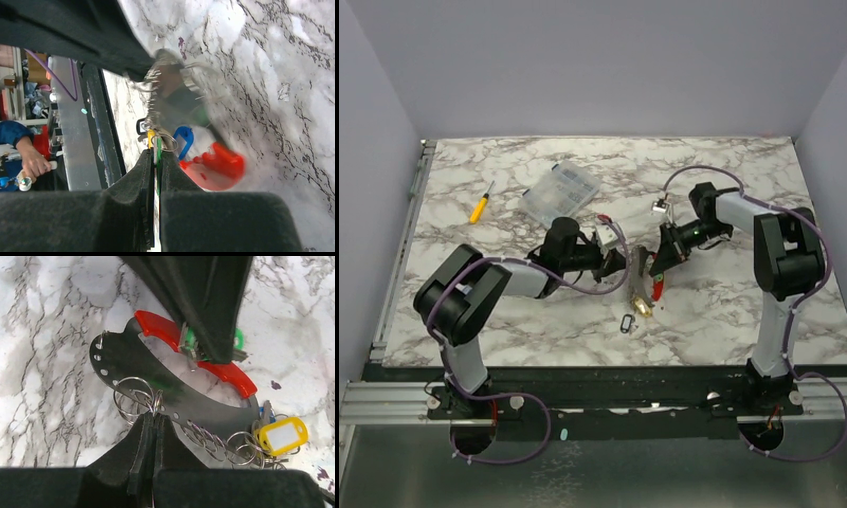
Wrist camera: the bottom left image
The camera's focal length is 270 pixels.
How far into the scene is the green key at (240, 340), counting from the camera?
roughly 18.4 centimeters
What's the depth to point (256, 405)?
roughly 21.9 centimeters
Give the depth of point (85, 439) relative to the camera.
roughly 20.5 centimeters
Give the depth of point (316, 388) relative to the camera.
roughly 24.1 centimeters
